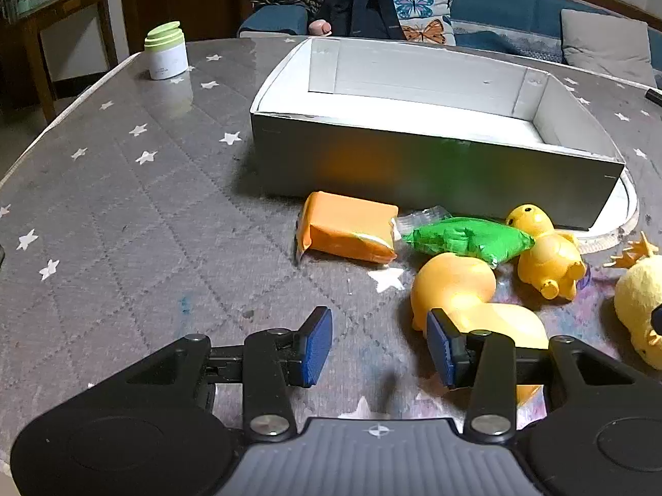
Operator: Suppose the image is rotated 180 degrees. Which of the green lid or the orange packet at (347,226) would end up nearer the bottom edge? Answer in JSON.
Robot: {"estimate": "the green lid"}
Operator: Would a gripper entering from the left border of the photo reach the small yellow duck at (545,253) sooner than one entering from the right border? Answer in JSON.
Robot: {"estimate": "no"}
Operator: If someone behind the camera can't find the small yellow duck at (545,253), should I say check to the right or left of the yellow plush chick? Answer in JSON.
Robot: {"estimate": "left"}
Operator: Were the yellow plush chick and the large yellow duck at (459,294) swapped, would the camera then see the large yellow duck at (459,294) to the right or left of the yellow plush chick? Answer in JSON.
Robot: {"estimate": "right"}
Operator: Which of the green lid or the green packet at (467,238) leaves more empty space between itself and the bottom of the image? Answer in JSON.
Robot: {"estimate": "the green lid"}
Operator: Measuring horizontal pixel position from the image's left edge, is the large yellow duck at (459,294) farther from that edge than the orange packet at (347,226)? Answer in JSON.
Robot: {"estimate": "yes"}
